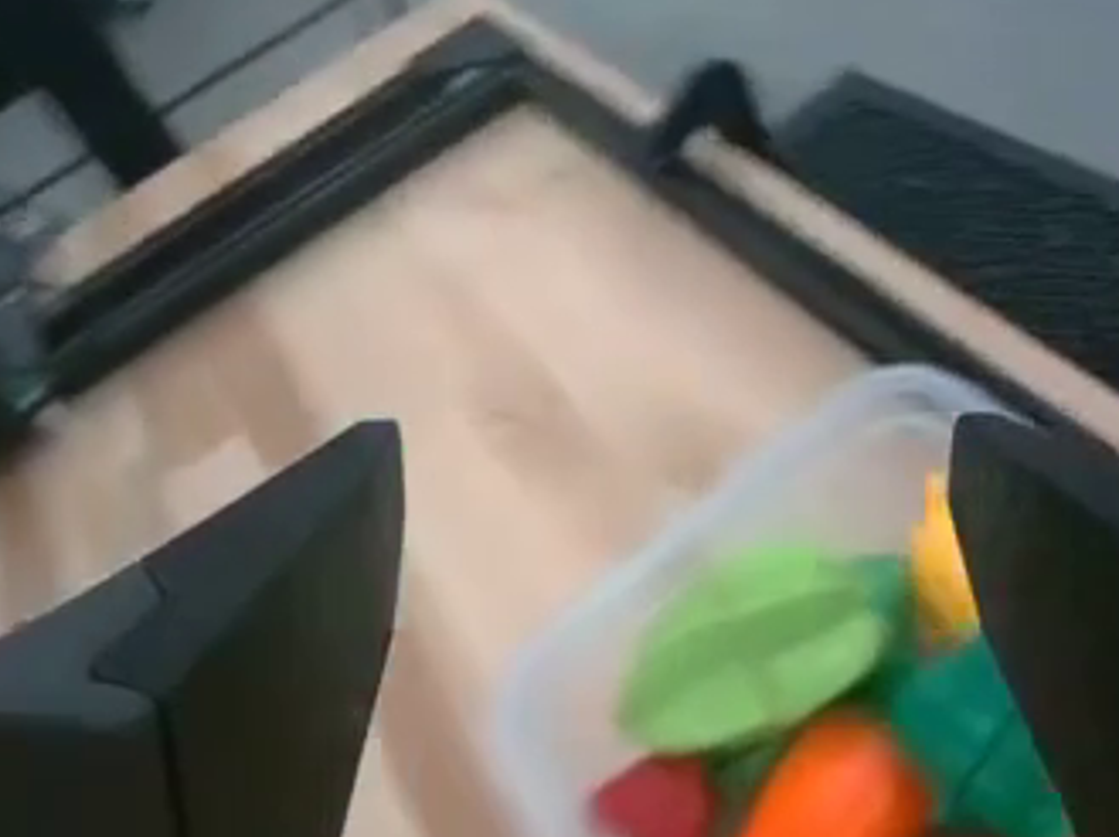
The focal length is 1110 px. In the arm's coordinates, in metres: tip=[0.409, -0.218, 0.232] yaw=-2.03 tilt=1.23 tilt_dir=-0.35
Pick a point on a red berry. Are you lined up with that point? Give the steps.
Red berry: pixel (658, 804)
Spot straight below the gripper: below the image
Offset right in the image ≈ -0.058 m
Offset up in the image ≈ 0.061 m
Image right, in the arm's axes = (cos(yaw), sin(yaw)) = (cos(-2.03), sin(-2.03)) = (-0.443, -0.896)
Image up, in the arm's axes = (-sin(yaw), cos(yaw)) = (0.896, -0.443)
Move = offset right × image right + offset up × image up = -0.058 × (-0.443, -0.896) + 0.061 × (0.896, -0.443) = (0.080, 0.025) m
New position = tip + move = (0.409, -0.218) + (0.080, 0.025) = (0.489, -0.193) m
Length of the move = √(0.080² + 0.025²) = 0.084 m
Lined up (within 0.02 m)? 0.084 ≥ 0.02, so no
